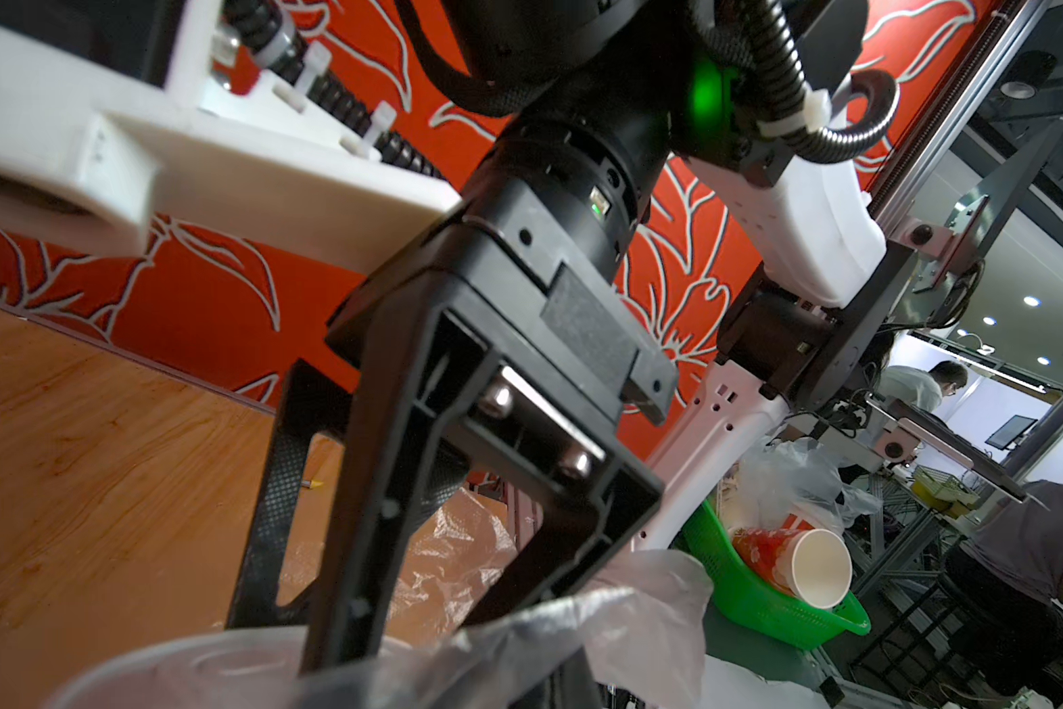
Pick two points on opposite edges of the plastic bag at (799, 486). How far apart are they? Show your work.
Real size ≈ 11.8 cm
Endpoints: (799, 515), (800, 438)
Size in the image = √((800 - 799)² + (515 - 438)²) = 77 px
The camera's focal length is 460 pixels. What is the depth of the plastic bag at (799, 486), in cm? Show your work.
Distance = focal length · real size / size in the image = 460 · 11.8 / 77 = 70.5 cm
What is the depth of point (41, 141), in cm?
6.6
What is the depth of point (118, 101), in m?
0.070
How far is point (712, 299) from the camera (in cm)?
63.3
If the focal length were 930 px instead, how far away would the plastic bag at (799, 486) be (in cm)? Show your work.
Distance = focal length · real size / size in the image = 930 · 11.8 / 77 = 142.5 cm
